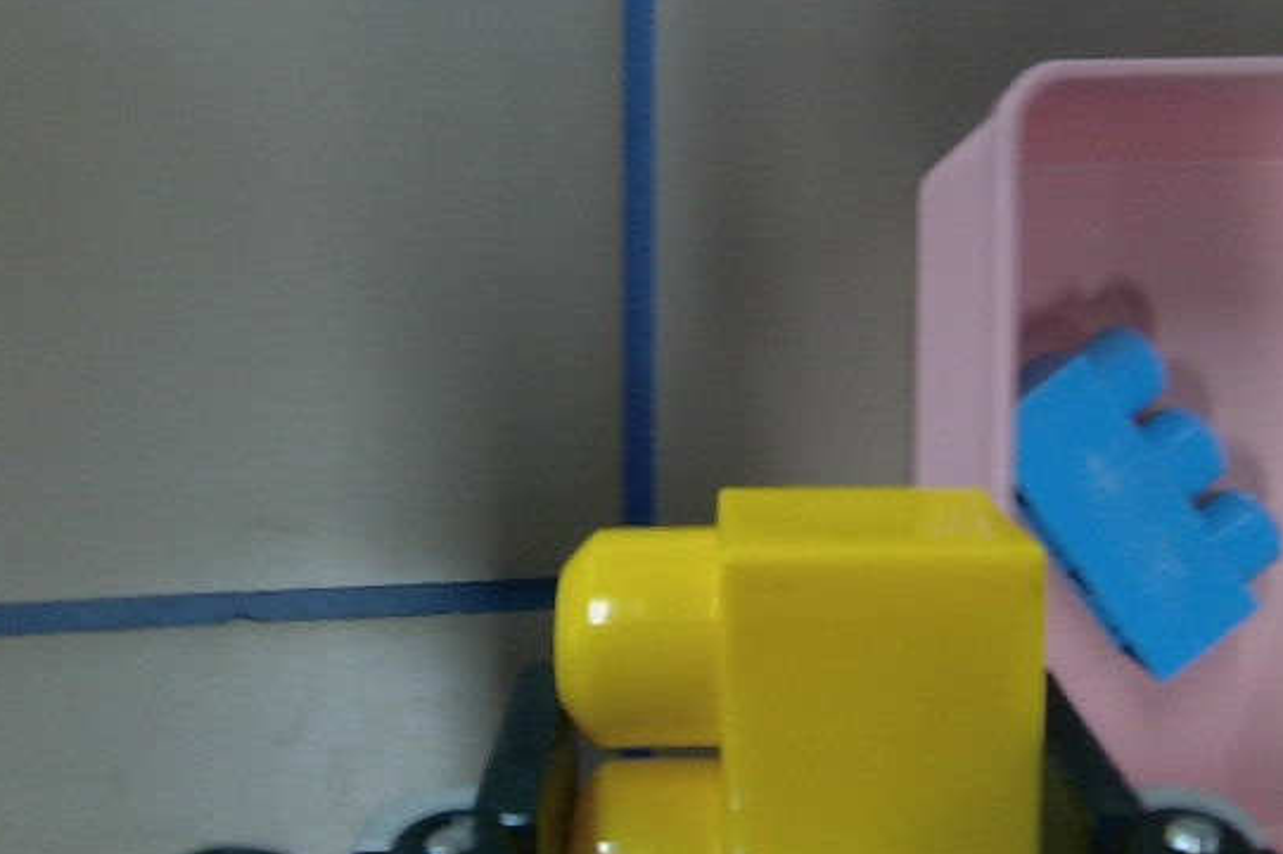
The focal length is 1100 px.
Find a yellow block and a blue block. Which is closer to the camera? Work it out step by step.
Yellow block: at (840, 639), depth ≈ 12.7 cm
Blue block: at (1115, 480), depth ≈ 29.3 cm
Depths: 12.7 < 29.3
Closer: yellow block
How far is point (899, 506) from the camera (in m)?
0.14
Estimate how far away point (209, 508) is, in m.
0.32
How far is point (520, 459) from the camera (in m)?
0.33
